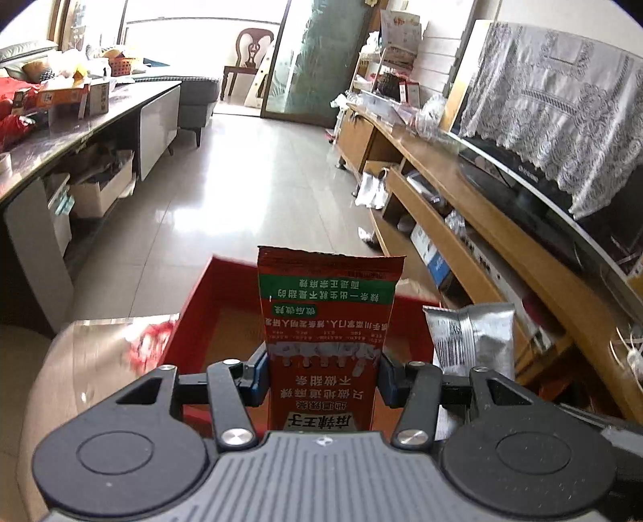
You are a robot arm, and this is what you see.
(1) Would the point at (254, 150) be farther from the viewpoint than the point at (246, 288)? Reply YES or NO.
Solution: YES
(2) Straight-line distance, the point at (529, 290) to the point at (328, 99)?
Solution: It's about 253.2 cm.
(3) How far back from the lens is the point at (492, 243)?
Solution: I'd estimate 47.0 cm.
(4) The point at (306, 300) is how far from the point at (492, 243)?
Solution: Somewhere around 47.3 cm.
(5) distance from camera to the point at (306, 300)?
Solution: Maybe 11.4 cm.
